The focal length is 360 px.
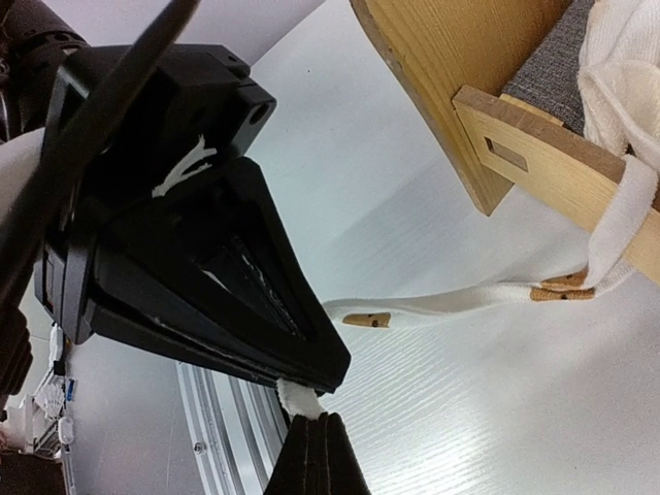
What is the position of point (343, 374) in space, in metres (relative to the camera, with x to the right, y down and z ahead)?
(0.007, 0.041, 0.109)

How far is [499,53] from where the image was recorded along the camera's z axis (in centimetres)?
12.7

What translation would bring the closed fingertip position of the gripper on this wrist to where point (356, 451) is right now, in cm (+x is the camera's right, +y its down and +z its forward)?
(2.2, 7.8, 10.9)

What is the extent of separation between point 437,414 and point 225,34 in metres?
0.520

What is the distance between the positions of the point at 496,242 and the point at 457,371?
8.0 cm

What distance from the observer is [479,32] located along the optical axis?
4.56 inches

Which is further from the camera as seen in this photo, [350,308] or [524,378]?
[350,308]

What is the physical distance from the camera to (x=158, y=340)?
94mm

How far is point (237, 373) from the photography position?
0.101m

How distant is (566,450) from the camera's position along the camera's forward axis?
132 mm

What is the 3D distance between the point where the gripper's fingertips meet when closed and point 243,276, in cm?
5.8

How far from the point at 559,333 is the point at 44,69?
253 millimetres

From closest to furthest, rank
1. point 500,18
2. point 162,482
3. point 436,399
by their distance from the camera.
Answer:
point 500,18 < point 436,399 < point 162,482

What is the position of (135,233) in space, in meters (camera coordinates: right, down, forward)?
(-0.043, -0.003, 0.074)

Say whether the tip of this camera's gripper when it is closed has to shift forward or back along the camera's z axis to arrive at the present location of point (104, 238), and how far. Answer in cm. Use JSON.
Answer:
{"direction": "back", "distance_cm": 2.2}

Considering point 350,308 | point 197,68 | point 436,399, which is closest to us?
point 197,68

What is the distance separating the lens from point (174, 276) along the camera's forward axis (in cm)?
7.9

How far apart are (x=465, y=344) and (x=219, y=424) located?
0.672ft

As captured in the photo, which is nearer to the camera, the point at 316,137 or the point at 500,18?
the point at 500,18

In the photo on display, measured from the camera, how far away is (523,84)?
0.422 ft

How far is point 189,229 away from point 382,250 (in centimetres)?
16.2

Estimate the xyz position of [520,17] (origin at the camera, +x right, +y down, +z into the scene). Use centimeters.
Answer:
(9.1, -10.7, 12.2)

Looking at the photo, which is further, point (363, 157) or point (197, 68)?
point (363, 157)

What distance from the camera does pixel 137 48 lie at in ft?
0.199

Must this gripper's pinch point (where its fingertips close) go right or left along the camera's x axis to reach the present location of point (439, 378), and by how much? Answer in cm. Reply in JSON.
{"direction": "right", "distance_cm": 6.9}

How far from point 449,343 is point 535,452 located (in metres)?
0.082

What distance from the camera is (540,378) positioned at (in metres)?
0.155
